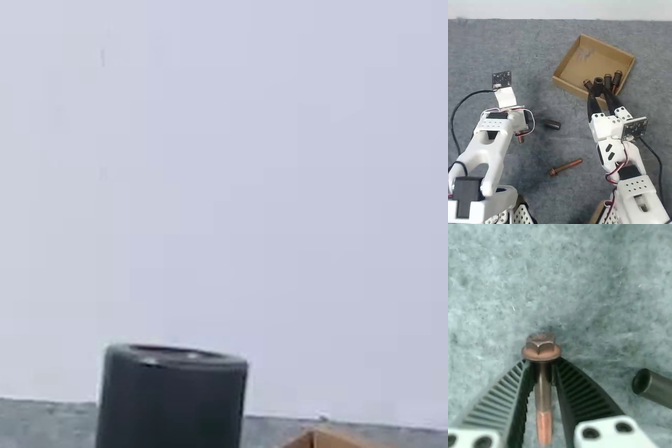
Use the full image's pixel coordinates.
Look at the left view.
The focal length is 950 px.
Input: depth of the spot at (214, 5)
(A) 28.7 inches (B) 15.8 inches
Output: (B)
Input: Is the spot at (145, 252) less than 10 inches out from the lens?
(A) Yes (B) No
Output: (B)
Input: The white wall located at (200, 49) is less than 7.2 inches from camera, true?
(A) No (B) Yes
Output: (A)
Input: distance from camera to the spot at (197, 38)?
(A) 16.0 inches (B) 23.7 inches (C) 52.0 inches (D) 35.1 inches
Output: (A)
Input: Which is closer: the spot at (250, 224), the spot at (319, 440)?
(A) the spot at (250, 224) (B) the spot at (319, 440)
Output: (B)
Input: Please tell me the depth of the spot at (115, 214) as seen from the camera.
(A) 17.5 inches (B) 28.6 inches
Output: (A)
